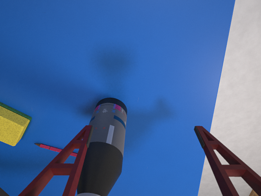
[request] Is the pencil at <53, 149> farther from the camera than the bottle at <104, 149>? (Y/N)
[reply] Y
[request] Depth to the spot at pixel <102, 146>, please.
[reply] 165 mm
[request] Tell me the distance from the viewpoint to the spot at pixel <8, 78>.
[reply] 233 mm
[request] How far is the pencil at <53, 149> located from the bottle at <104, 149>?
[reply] 199 mm
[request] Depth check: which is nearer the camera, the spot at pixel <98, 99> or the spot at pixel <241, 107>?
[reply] the spot at pixel <98, 99>
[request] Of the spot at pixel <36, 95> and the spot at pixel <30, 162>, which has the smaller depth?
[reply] the spot at pixel <36, 95>
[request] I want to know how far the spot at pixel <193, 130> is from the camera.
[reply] 276 mm
